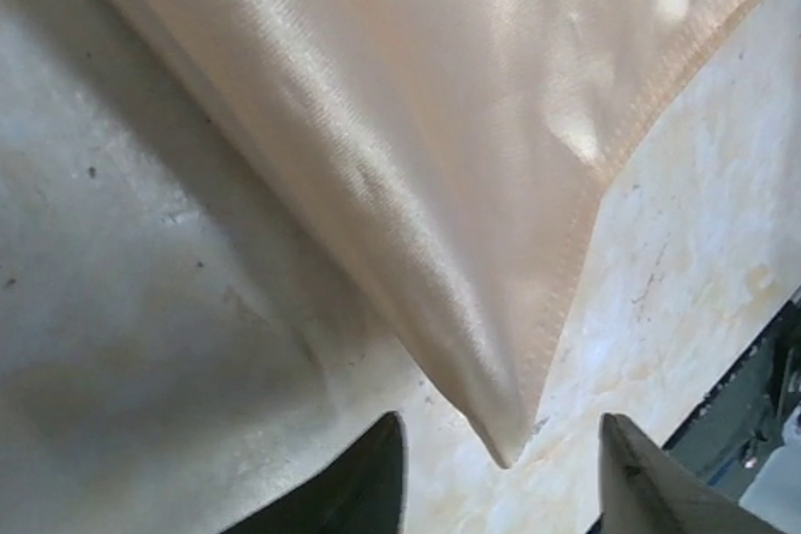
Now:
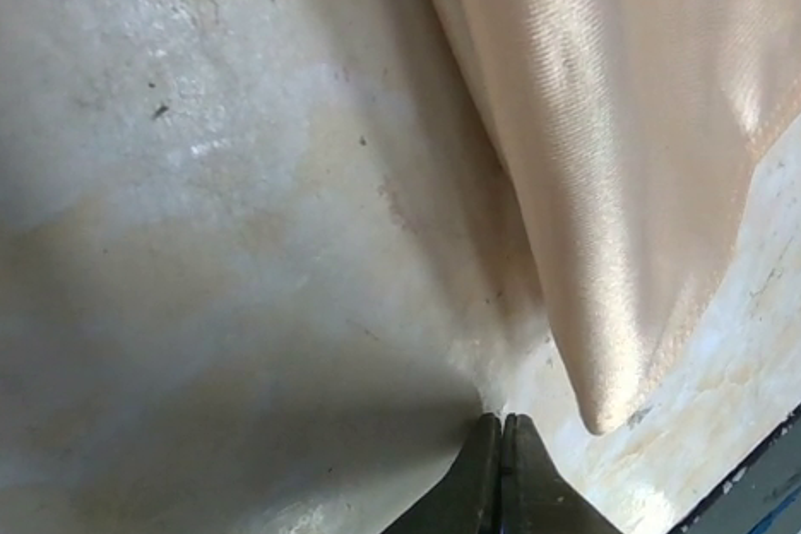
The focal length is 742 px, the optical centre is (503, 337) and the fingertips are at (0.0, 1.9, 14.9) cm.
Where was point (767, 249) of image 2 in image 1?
[640, 259]
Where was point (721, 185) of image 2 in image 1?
[565, 214]
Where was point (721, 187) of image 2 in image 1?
[565, 216]
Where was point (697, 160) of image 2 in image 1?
[531, 202]
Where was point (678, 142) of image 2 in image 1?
[507, 201]
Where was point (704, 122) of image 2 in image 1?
[532, 167]
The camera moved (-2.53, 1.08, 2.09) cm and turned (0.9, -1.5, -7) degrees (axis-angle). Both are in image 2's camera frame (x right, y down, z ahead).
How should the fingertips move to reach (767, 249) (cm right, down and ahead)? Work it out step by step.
Match in image 1: (640, 259)
Lens distortion: small
Without the rotation = (640, 259) rotated by (-0.9, 1.5, 7) degrees = (668, 289)
Disparity in x = 668 − 767 = -99 px
Pixels from centre = 668 − 503 = 165 px
Depth = (focal length × move right − pixels from centre × move ahead) / disparity = (742 × (-2.53) − 165 × 2.09) / (-99) = (-1877.26 − 344.85) / (-99) = -2222.11 / (-99) = 22.4 cm
Right of the camera = (x − centre x) × depth / focal length = (767 − 503) × 22.4 / 742 = 8.0 cm
Down from the camera = (y − centre y) × depth / focal length = (249 − 337) × 22.4 / 742 = -2.7 cm
Offset = (right, down, depth) − fingertips = (8.0, -2.7, 22.4) − (0.0, 1.9, 14.9) = (8.0, -4.6, 7.5) cm
Would closing now pinch that exact spot? no
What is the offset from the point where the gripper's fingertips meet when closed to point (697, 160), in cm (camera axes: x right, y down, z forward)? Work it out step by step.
Match in image 1: (531, 202)
Lens distortion: small
Without the rotation = (531, 202) rotated by (-0.9, 1.5, 7) degrees = (566, 219)
Disparity in x = 566 − 697 = -131 px
Pixels from centre = 566 − 503 = 63 px
Depth = (focal length × move right − pixels from centre × move ahead) / disparity = (742 × (-2.53) − 63 × 2.09) / (-131) = (-1877.26 − 131.67) / (-131) = -2008.93 / (-131) = 15.3 cm
Right of the camera = (x − centre x) × depth / focal length = (697 − 503) × 15.3 / 742 = 4.0 cm
Down from the camera = (y − centre y) × depth / focal length = (160 − 337) × 15.3 / 742 = -3.6 cm
Offset = (right, down, depth) − fingertips = (4.0, -3.6, 15.3) − (0.0, 1.9, 14.9) = (4.0, -5.5, 0.4) cm
Would closing now pinch that exact spot? no
